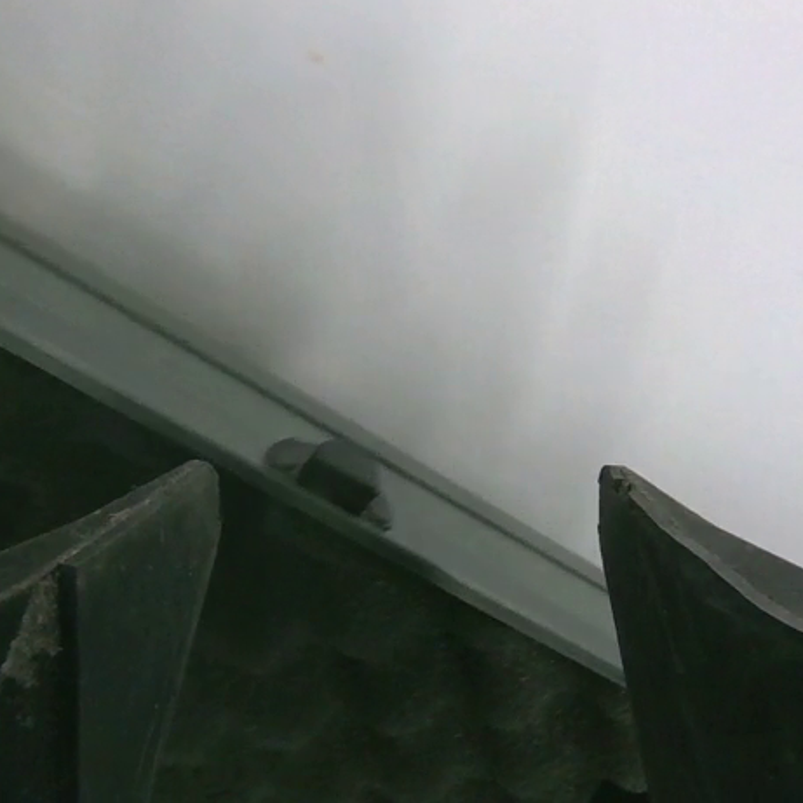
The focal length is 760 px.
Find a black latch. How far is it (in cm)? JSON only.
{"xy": [330, 467], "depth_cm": 17.0}
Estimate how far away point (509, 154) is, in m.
0.200
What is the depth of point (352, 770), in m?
0.233
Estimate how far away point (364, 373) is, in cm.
26.3
